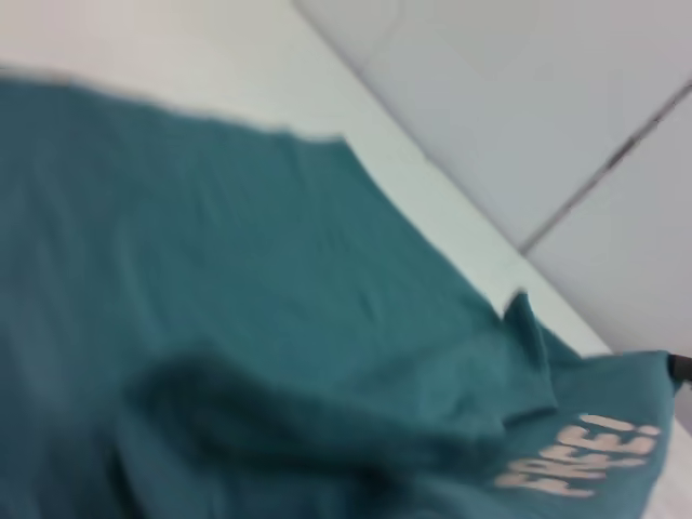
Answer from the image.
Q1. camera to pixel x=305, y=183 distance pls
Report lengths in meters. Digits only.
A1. 0.582

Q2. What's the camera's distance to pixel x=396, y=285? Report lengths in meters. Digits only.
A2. 0.545

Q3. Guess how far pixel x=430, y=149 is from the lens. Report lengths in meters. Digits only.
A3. 0.993

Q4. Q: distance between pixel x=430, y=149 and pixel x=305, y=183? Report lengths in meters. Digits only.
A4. 0.455

